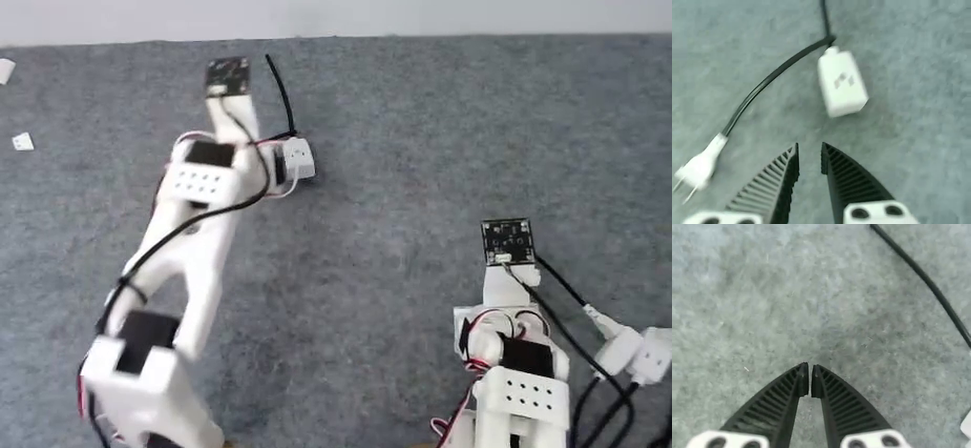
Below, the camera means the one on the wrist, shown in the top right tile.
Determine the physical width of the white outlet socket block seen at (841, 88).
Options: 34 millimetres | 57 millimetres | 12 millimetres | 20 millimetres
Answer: 34 millimetres
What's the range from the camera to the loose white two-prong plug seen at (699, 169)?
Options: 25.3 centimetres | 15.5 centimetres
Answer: 15.5 centimetres
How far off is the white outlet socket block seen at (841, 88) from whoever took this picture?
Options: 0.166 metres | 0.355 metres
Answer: 0.166 metres
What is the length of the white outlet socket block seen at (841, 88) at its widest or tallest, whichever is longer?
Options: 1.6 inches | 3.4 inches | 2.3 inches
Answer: 2.3 inches
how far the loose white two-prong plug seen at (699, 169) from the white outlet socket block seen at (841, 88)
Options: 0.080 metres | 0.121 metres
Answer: 0.121 metres
